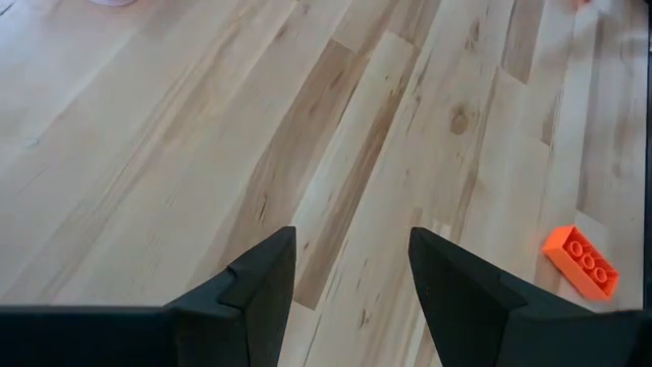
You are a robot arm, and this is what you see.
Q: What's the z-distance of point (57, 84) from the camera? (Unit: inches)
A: 9.0 in
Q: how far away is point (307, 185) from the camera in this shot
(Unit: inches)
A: 10.3 in
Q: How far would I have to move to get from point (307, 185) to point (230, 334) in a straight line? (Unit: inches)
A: 8.3 in
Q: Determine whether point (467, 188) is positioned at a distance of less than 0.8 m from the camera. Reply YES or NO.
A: YES
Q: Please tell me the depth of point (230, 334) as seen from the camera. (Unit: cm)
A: 5.2 cm
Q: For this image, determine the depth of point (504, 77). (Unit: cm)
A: 36.6 cm
